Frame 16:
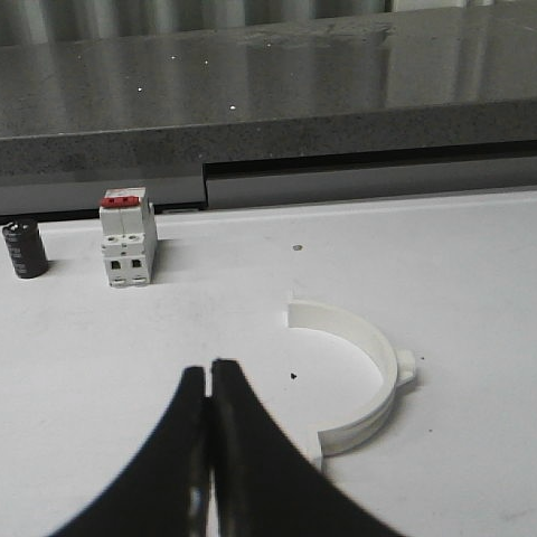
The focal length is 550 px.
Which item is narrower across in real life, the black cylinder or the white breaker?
The black cylinder

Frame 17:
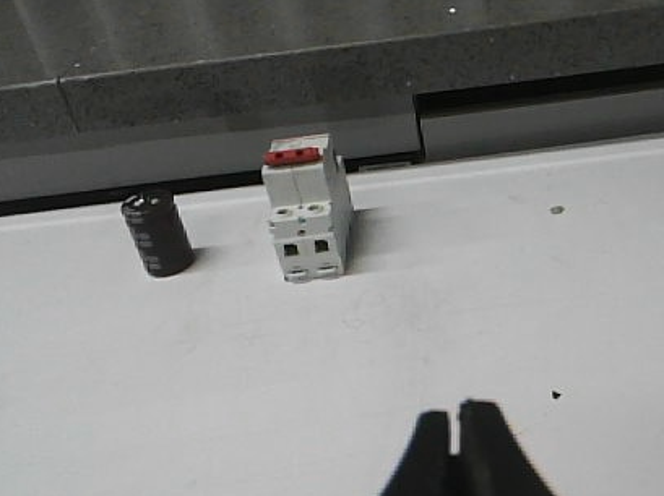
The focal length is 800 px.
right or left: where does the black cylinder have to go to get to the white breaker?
Right

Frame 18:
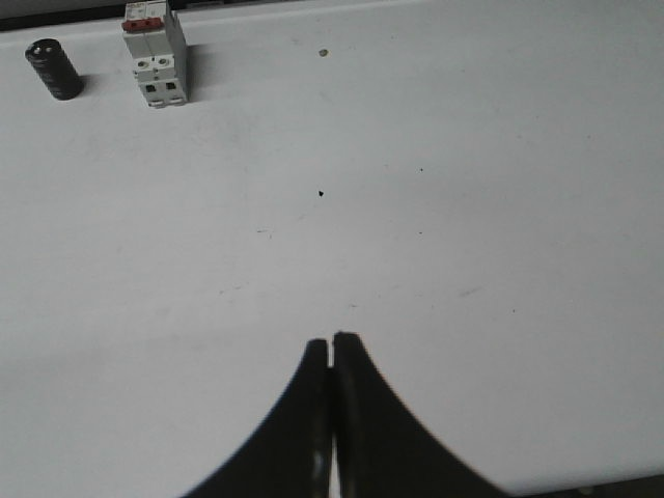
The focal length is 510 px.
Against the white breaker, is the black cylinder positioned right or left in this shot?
Left

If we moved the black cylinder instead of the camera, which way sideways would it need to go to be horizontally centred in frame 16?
Right

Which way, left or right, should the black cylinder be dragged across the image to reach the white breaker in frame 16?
Right

